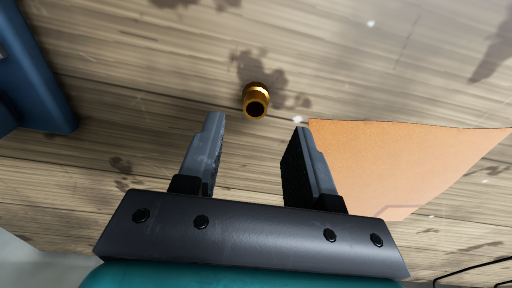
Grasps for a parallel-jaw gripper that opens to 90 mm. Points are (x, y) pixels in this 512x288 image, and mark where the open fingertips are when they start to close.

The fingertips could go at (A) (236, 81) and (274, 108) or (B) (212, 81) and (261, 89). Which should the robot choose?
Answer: A

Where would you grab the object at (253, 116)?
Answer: [[231, 94], [282, 96]]

